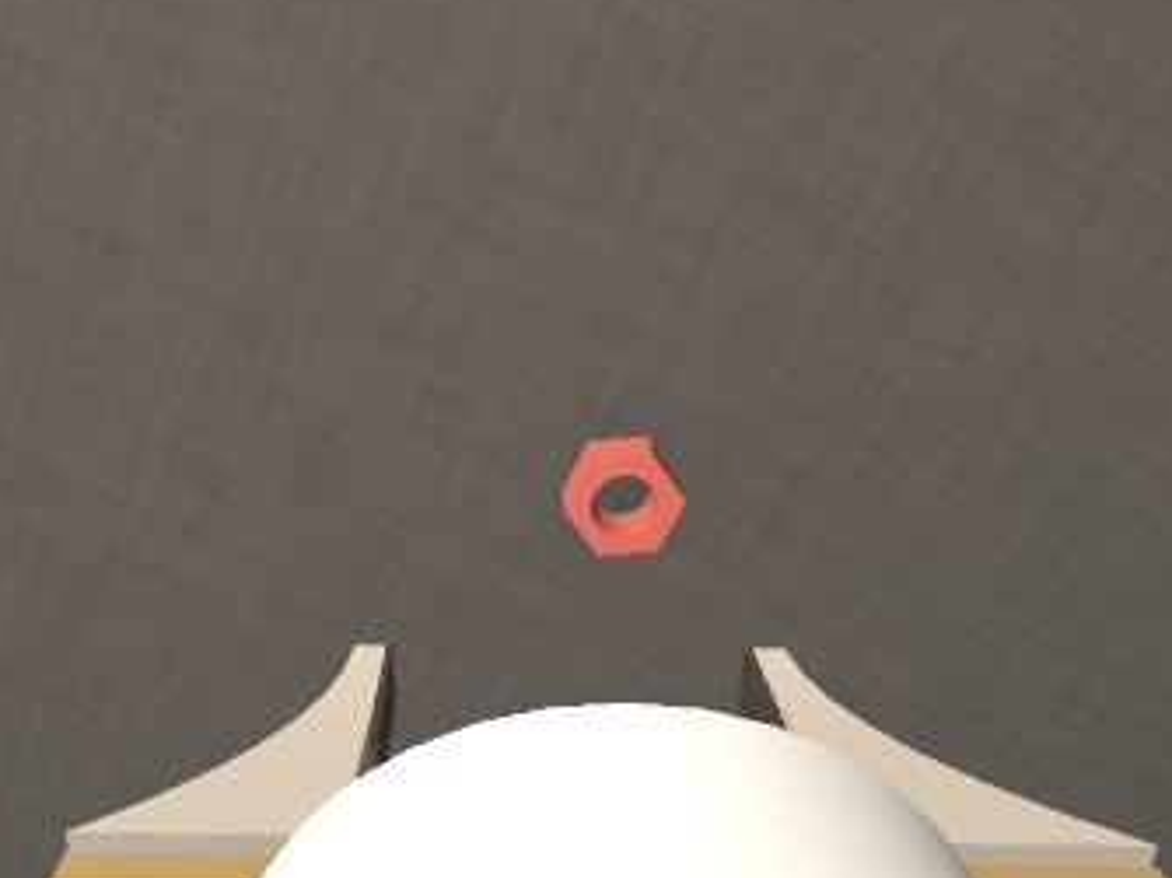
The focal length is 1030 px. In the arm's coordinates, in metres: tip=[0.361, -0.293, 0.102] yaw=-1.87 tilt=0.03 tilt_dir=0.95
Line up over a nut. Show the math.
Nut: pixel (634, 522)
Spot straight below the gripper: (554, 478)
Offset right in the image ≈ 0.016 m
Offset up in the image ≈ -0.007 m
Image right, in the arm's axes = (cos(yaw), sin(yaw)) = (cos(-1.87), sin(-1.87)) = (-0.295, -0.956)
Image up, in the arm's axes = (-sin(yaw), cos(yaw)) = (0.956, -0.295)
Move = offset right * image right + offset up * image up = 0.016 * (-0.295, -0.956) + (-0.007) * (0.956, -0.295) = (-0.011, -0.013) m
Goal = tip + move = (0.361, -0.293) + (-0.011, -0.013) = (0.350, -0.306) m
Distance to move = sqrt((-0.011)^2 + (-0.013)^2) = 0.017 m
Lined up before moving (within 0.02 m)? 0.017 < 0.02, so yes
